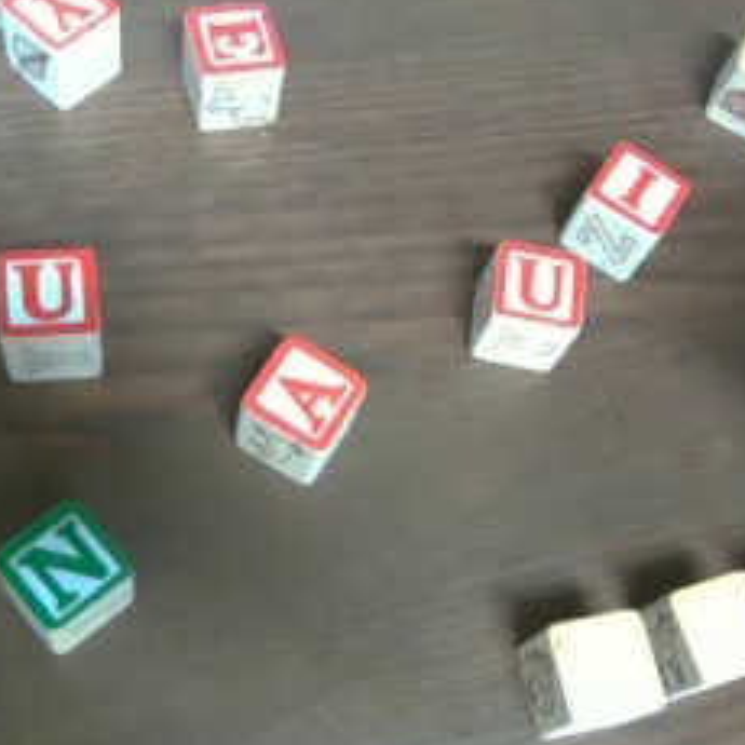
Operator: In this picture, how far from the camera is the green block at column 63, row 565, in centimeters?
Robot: I'd say 28.9 centimeters.
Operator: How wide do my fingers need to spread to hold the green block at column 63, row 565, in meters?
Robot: Best guess: 0.031 meters.
